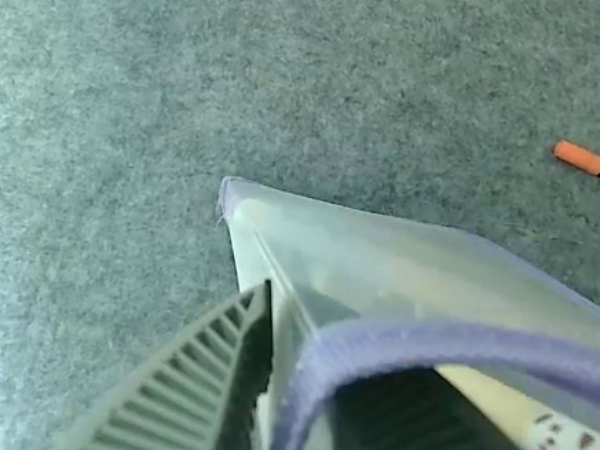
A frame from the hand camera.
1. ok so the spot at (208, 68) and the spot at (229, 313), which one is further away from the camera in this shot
spot at (208, 68)
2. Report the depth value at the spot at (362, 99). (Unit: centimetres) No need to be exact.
31
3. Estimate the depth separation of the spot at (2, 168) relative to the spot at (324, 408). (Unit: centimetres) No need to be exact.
18
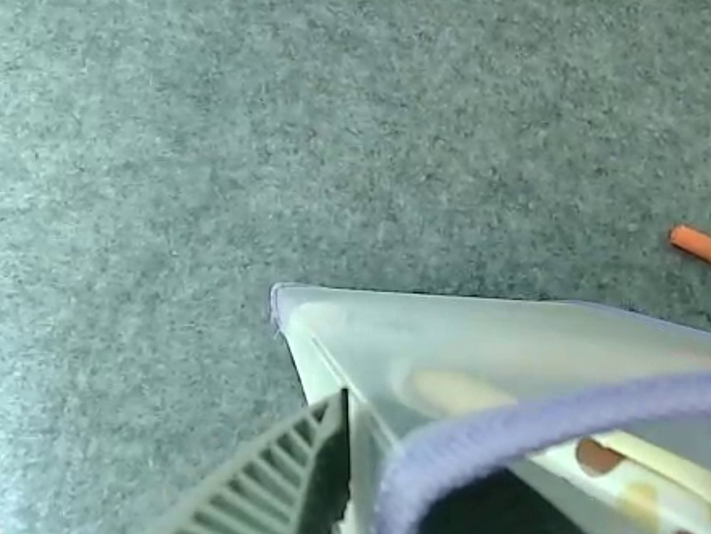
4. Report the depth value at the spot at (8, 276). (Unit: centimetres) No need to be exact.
28
